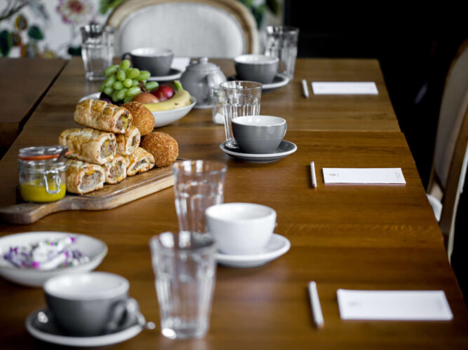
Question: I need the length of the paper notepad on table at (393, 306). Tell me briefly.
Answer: I'd guess 0.15m.

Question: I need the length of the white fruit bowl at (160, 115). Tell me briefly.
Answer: I'd guess 0.24m.

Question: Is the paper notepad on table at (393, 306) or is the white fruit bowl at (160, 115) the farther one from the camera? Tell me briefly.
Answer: The white fruit bowl is farther.

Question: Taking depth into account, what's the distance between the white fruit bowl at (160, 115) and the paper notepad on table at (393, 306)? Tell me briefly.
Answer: Somewhere around 0.99m.

